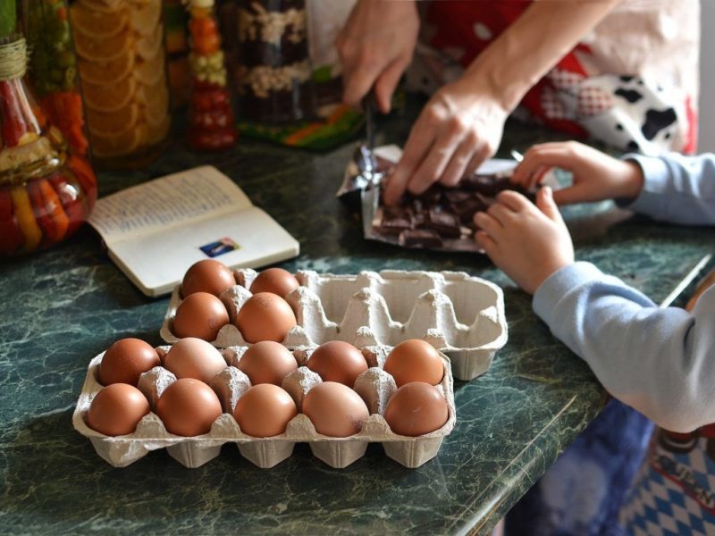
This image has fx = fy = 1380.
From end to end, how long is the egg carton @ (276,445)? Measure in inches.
10 inches
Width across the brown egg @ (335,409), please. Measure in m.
0.04 meters
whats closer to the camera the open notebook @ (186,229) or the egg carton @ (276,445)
the egg carton
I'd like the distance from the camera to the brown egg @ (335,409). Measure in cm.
89 centimeters
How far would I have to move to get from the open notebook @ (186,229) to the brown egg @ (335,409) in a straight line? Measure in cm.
32 centimeters
